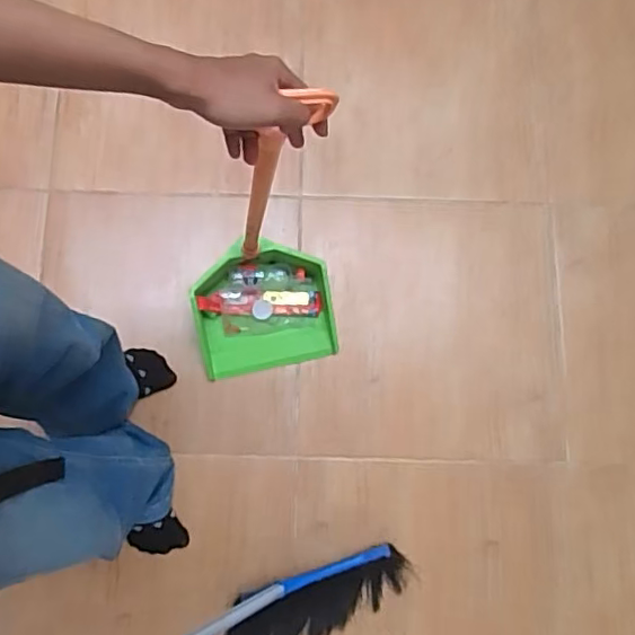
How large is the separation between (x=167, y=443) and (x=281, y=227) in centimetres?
46.0

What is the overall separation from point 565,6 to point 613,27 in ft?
0.333

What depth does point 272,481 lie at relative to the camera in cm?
119.7

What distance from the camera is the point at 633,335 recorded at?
49.14 inches

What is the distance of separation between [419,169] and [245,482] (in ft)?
2.255

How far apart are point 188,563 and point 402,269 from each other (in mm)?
669

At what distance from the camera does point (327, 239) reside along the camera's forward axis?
1.263 metres

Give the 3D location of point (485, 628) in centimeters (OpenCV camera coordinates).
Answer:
(28.4, 53.0, 116.7)

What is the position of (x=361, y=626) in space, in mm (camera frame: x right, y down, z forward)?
(73, 529, 1157)

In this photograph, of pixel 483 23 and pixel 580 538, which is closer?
pixel 580 538

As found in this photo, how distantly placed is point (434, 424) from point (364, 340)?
0.653 ft

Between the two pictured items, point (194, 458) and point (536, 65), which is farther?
point (536, 65)

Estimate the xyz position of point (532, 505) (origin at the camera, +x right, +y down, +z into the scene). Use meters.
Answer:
(0.377, 0.329, 1.195)

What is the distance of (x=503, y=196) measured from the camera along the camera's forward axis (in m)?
1.286

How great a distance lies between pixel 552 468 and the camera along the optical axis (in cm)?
120.7

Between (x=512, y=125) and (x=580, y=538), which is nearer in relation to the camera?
(x=580, y=538)

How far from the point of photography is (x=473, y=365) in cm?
123.9

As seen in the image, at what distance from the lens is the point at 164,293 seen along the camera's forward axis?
3.983 ft

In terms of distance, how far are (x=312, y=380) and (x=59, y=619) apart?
60.5 cm

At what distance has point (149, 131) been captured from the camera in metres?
1.276

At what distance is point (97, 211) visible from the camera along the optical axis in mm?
1238
